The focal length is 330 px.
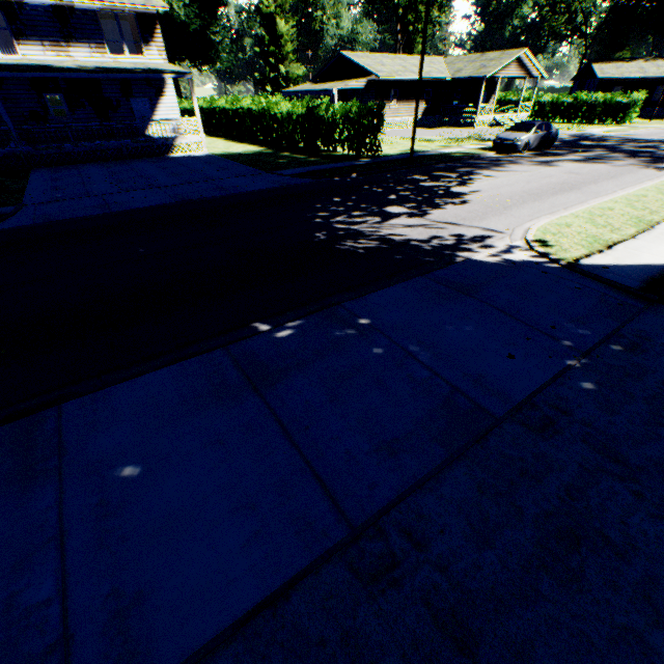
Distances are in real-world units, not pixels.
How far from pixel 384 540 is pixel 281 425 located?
61.8 inches

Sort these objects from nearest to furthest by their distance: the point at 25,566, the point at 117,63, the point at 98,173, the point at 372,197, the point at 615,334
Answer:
the point at 25,566 < the point at 615,334 < the point at 372,197 < the point at 98,173 < the point at 117,63

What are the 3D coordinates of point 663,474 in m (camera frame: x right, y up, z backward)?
(3.32, -1.43, -3.32)

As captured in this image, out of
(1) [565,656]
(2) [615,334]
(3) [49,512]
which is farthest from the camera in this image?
(2) [615,334]

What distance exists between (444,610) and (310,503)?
131cm

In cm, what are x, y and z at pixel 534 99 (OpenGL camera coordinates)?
(2619, 3008, -4288)

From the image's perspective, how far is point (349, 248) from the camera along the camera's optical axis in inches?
326

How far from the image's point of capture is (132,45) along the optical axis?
2592cm

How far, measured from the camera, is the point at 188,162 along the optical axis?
65.4ft

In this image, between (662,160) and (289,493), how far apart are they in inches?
1028

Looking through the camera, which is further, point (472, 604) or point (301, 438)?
point (301, 438)

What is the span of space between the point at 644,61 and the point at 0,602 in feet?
241

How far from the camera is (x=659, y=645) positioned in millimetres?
2303

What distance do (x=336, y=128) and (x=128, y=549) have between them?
74.7ft

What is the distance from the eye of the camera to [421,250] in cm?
811

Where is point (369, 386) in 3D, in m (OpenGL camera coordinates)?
(0.49, -0.71, -4.31)

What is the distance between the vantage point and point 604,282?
6.49 m

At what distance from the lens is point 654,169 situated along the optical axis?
1605 centimetres

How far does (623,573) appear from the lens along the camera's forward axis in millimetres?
2650

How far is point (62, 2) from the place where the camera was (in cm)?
1991

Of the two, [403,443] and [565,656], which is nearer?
[565,656]

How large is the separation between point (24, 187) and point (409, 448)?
20.0 m

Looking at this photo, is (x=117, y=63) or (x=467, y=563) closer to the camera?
(x=467, y=563)
